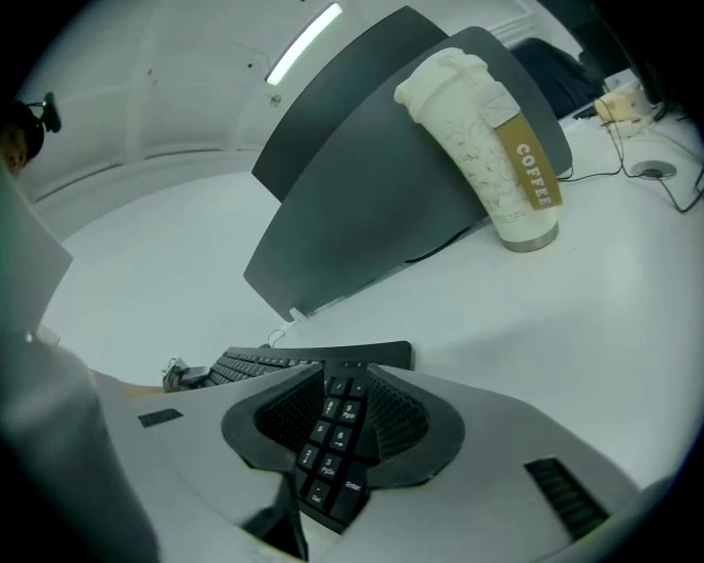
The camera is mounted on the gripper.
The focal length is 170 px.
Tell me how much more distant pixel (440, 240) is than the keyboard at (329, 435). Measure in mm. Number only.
153
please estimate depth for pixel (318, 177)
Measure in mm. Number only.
252
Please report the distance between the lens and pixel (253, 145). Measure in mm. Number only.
2349
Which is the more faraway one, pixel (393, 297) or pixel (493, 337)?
pixel (393, 297)
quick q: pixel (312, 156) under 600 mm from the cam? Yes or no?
Yes
